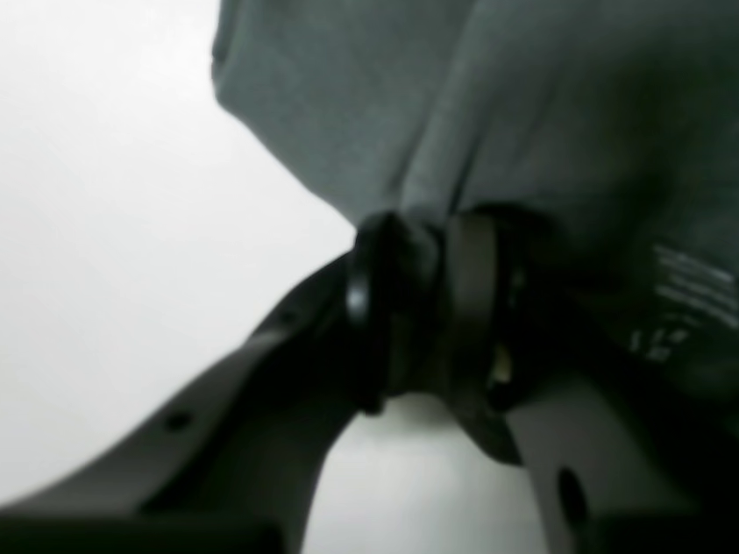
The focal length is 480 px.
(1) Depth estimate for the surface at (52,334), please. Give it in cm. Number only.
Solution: 15
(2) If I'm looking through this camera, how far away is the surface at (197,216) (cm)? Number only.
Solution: 14
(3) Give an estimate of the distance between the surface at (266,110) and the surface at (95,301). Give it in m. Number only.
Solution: 0.08
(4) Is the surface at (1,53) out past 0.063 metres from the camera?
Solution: yep
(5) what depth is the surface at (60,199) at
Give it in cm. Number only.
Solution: 14
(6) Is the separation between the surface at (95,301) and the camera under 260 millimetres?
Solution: yep
